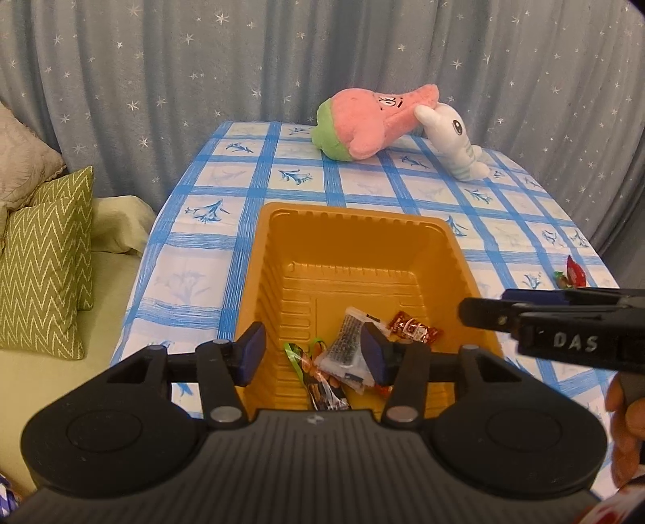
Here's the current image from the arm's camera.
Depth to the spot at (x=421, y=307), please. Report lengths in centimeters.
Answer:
31.5
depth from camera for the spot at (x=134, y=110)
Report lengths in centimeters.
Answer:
61.8
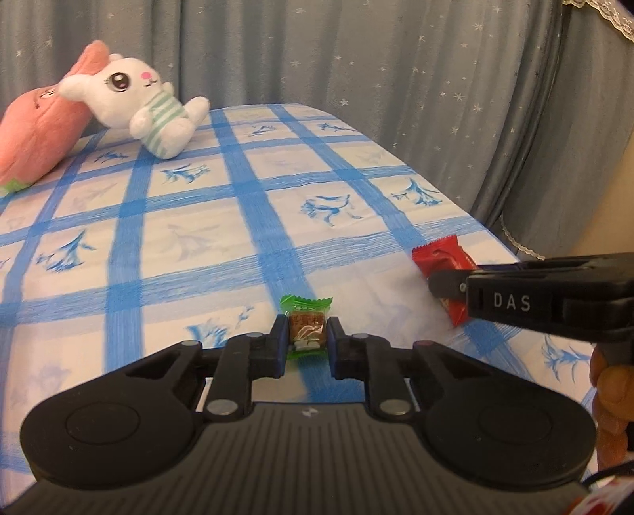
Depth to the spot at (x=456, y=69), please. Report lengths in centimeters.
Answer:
69.0
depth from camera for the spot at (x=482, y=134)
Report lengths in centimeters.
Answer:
80.4
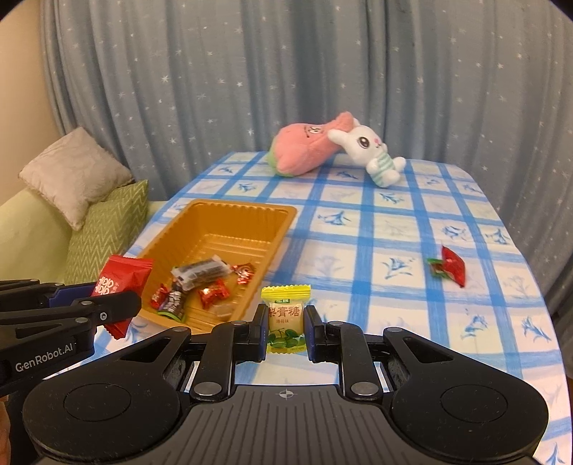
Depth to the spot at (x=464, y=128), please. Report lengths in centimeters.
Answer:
66.4
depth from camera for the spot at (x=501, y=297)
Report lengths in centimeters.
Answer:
31.7
